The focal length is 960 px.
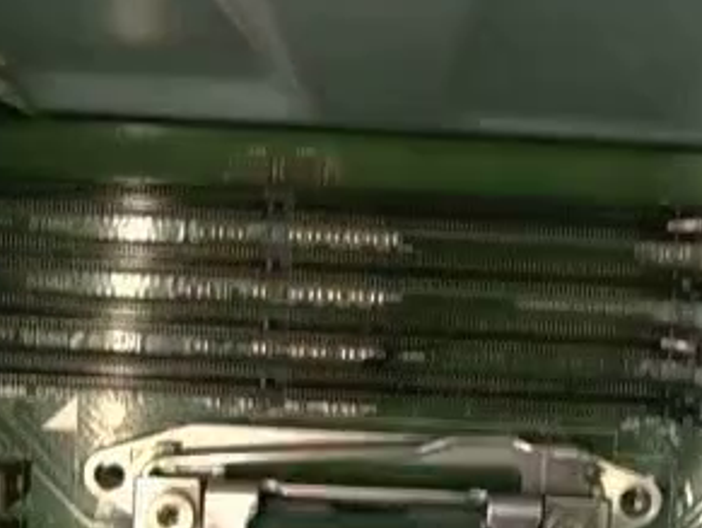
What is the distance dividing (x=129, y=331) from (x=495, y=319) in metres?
0.07

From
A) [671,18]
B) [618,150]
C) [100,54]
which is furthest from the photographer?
[618,150]

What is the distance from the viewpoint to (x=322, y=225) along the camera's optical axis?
169 millimetres

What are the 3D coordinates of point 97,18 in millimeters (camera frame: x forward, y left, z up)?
(116, 30, 29)

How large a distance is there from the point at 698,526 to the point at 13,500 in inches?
4.83

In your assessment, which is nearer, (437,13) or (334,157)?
(437,13)

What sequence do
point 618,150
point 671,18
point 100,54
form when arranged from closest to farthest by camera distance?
point 671,18 → point 100,54 → point 618,150

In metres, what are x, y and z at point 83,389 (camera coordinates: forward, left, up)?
(0.172, 0.047, -0.022)

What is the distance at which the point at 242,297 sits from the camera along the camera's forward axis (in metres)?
0.17

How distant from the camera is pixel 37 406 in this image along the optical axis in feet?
0.57

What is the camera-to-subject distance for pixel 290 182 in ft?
0.56

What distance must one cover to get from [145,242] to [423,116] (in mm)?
54

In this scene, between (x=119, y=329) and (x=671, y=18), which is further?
(x=119, y=329)

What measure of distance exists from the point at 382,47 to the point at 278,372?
0.248 feet

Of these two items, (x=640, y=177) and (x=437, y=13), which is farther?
(x=640, y=177)

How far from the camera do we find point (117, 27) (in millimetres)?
121

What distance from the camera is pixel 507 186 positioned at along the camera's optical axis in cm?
16.8

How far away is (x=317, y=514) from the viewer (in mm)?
166

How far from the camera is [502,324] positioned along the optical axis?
0.550ft

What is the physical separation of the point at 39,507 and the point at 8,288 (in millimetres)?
40

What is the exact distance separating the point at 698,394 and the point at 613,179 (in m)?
0.04

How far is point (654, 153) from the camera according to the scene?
0.547ft

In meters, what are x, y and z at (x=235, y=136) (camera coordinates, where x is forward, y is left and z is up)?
(0.170, 0.020, 0.022)
